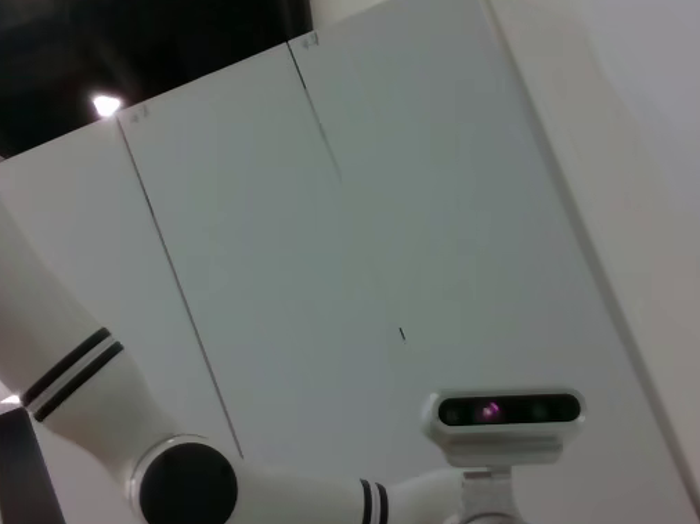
### What's the distance to the spot at column 191, row 302 from the camera position? Roughly is fine.
1.6 m.

### The spot at column 580, row 150 nearer to the lens than the spot at column 251, row 455? True or false?
True.

### Between the spot at column 347, row 155 and the spot at column 580, row 150, how far is it? Roughly is fine.
0.5 m.

### What's the camera's distance to the spot at column 89, row 39? Roughly is fine.
4.3 m.

### the spot at column 678, row 57 or the spot at column 541, row 97 nearer to camera
The spot at column 678, row 57.

